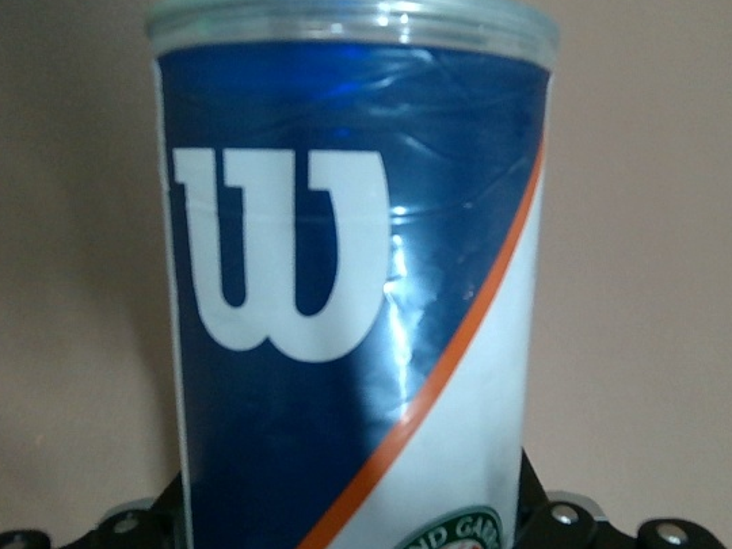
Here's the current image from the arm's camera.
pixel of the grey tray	No grey tray in view
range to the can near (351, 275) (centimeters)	8.1
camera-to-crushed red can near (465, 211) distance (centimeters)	No crushed red can in this image
